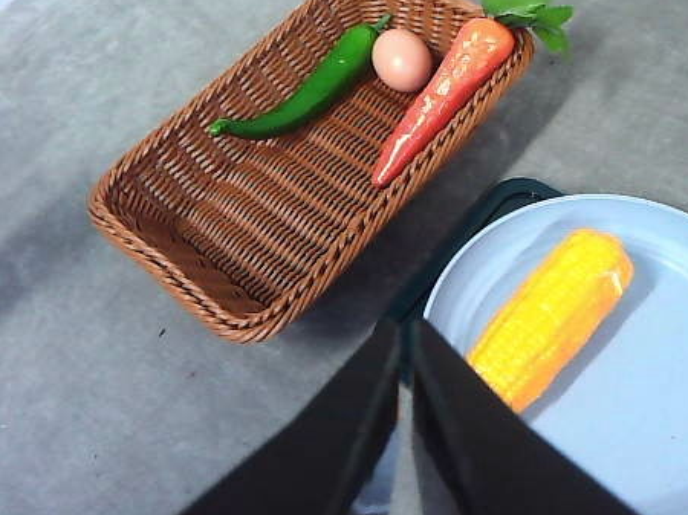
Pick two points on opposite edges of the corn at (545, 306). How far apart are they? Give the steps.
True size ≈ 4.5 cm
Opposite edges: (520, 285), (586, 342)
Size in pixels = sqrt((586 - 520)^2 + (342 - 285)^2) = 87 px
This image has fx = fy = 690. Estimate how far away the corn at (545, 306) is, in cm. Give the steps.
Depth = focal length * true size / size in pixels = 690 * 4.5 / 87 = 35.7 cm
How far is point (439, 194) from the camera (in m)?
0.488
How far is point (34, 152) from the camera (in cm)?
61.0
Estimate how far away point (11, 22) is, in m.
0.745
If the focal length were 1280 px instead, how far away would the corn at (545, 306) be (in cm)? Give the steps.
Depth = focal length * true size / size in pixels = 1280 * 4.5 / 87 = 66.2 cm
